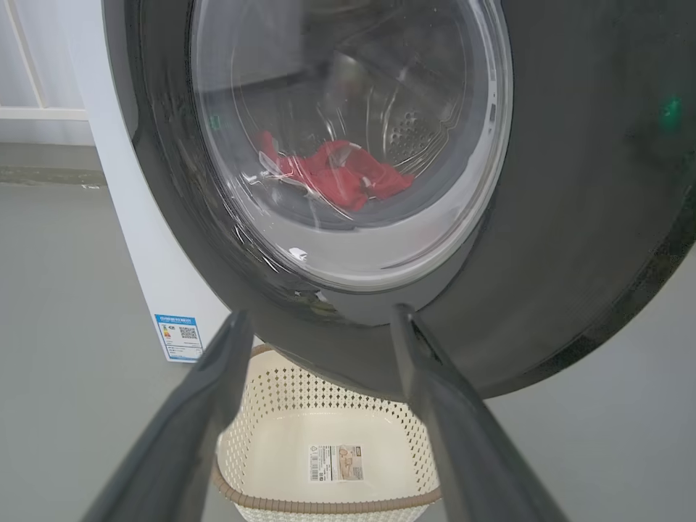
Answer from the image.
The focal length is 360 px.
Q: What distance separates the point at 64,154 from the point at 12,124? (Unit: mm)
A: 181 mm
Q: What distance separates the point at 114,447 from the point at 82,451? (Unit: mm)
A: 43 mm
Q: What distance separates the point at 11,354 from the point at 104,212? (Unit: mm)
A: 516 mm
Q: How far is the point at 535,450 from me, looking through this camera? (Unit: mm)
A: 536 mm
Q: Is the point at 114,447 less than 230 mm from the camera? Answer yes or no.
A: No
